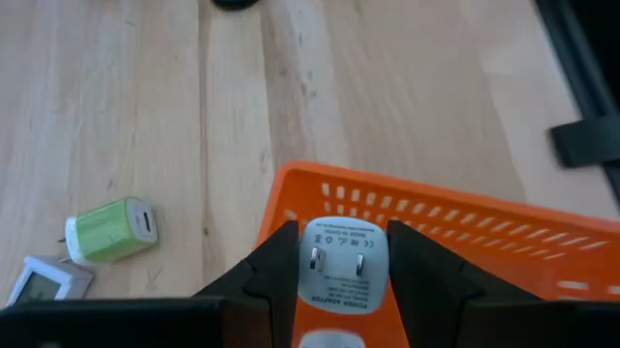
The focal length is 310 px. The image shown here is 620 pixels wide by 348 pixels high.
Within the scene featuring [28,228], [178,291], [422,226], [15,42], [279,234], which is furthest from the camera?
[15,42]

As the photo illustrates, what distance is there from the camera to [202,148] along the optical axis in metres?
0.198

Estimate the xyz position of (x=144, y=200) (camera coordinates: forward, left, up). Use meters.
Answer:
(0.192, 0.103, -0.014)

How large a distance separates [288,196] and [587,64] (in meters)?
0.198

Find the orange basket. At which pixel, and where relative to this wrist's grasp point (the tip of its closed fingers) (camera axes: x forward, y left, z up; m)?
(455, 237), offset (0.043, -0.060, -0.010)

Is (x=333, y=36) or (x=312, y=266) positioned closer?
(x=312, y=266)

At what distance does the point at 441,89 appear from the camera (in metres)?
0.191

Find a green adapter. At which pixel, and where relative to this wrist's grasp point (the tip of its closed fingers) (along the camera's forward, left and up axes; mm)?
[110, 230], offset (48, 112, -8)

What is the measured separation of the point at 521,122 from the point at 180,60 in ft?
0.735

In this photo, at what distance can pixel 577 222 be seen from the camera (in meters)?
0.111

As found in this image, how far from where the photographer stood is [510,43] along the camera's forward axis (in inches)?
7.68

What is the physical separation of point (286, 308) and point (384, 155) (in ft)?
0.408

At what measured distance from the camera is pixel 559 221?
0.369 feet

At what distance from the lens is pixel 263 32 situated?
0.723 ft

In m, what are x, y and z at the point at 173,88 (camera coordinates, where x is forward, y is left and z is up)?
(0.215, 0.095, 0.061)

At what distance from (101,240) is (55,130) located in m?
0.112

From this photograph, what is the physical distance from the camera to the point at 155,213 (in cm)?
18.9

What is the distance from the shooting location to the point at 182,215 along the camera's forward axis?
18.7 cm

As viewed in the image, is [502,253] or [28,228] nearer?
[502,253]

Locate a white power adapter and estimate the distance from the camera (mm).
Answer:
(338, 269), 94 mm
